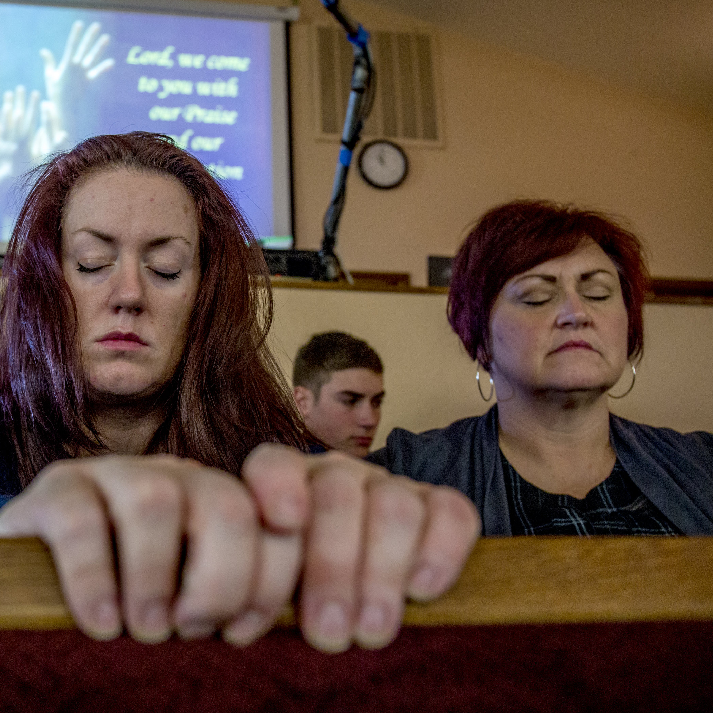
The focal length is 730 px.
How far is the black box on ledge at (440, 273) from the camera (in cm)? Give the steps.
Edge pixels: (441, 256), (441, 286)
Physical size ≈ 15.3 cm
Size in pixels = 286 − 256 = 30 px
Depth = focal length × physical size / size in pixels = 730 × 15.3 / 30 = 372.3 cm
